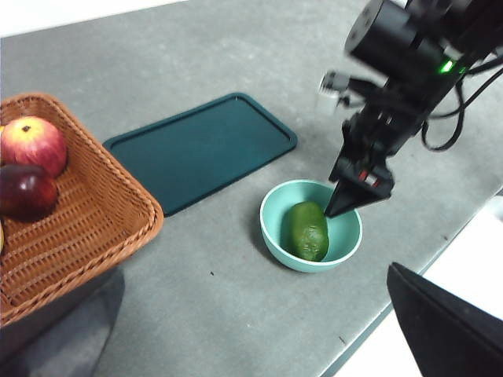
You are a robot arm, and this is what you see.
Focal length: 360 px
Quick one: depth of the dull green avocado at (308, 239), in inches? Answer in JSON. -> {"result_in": 16.3}
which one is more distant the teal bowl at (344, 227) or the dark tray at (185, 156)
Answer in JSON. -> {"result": "dark tray"}
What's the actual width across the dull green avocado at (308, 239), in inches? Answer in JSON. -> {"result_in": 1.8}
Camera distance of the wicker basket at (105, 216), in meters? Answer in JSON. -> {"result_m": 0.435}
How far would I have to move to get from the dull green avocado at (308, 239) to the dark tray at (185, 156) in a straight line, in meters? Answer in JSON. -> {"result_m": 0.228}
